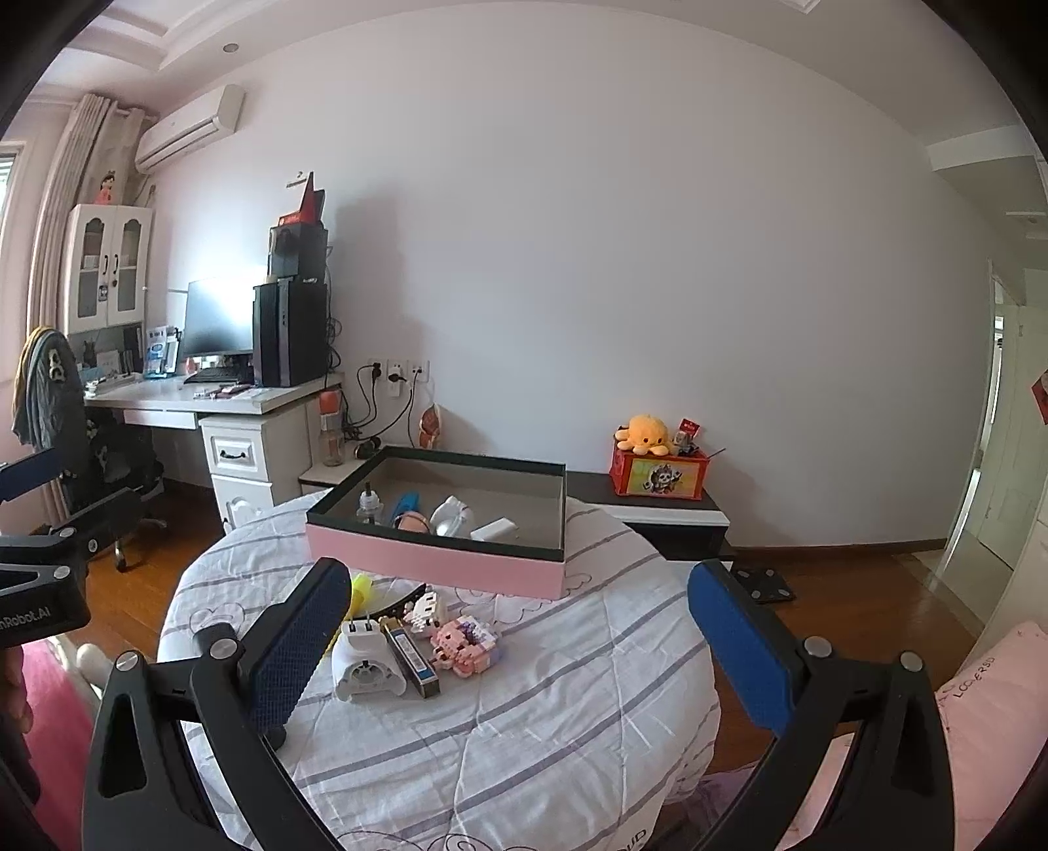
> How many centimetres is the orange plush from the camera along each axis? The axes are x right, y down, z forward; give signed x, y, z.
(43.5, -4.4, 130.8)
